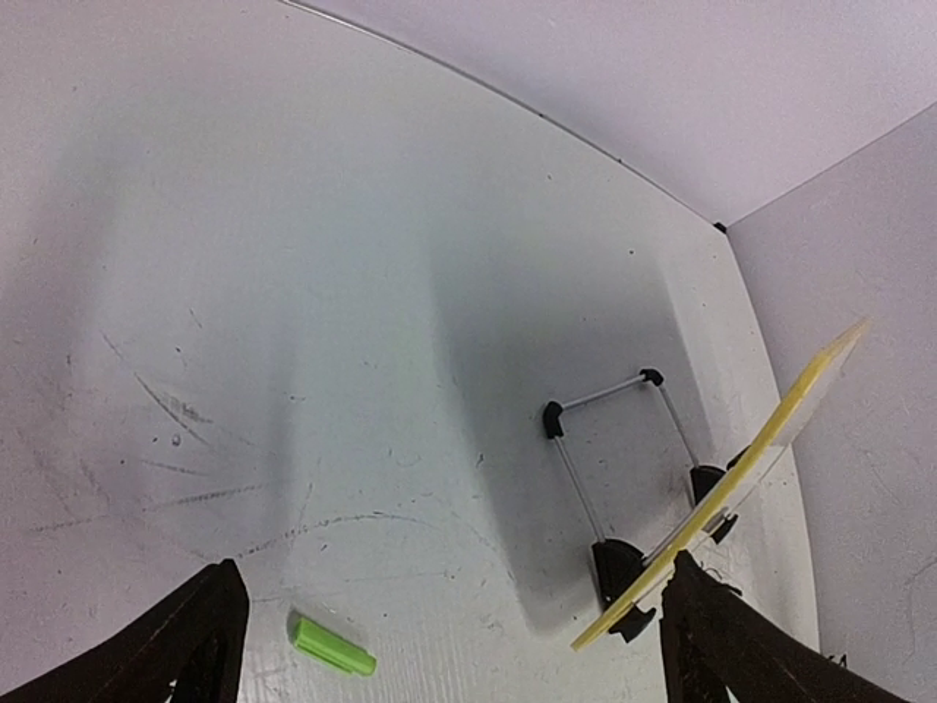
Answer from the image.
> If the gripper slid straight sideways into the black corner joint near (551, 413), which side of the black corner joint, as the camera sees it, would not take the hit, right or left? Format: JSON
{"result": "right"}
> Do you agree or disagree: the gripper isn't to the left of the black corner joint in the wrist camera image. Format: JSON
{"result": "disagree"}
